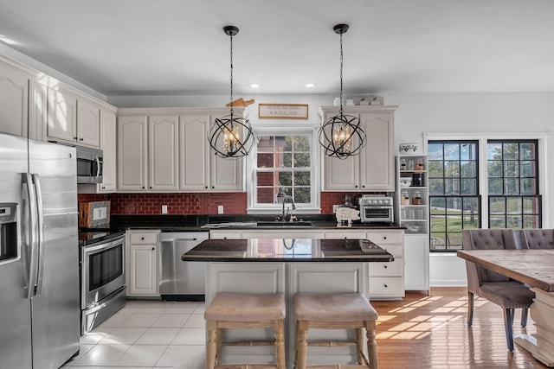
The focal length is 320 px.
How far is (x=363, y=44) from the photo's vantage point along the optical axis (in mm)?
3041

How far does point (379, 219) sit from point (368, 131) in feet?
3.78

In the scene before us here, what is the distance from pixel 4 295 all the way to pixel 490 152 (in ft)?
18.2

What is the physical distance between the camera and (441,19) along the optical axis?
8.53 feet

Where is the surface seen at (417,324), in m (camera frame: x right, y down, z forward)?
(1.43, 1.42, 3.29)

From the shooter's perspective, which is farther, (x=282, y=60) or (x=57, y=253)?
(x=282, y=60)

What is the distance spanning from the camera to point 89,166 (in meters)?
3.57

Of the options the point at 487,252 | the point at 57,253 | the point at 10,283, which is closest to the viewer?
the point at 10,283

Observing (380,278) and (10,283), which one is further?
(380,278)

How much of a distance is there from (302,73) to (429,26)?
4.86 feet

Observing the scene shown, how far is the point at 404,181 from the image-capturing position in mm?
4250

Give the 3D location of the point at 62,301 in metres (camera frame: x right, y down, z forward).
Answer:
(-1.65, 0.90, 2.50)

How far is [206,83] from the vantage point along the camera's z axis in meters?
4.13

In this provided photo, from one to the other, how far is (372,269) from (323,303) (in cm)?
213

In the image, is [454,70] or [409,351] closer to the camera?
[409,351]

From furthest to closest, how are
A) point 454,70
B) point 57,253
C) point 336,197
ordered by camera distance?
1. point 336,197
2. point 454,70
3. point 57,253

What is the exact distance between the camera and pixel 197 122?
4258 millimetres

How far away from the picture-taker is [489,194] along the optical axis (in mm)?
4637

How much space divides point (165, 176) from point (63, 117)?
1337 mm

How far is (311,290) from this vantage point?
2.28 meters

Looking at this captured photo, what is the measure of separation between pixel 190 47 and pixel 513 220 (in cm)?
486

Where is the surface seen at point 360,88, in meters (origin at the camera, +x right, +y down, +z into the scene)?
(1.13, -1.30, 4.39)

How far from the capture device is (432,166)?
4.70 m
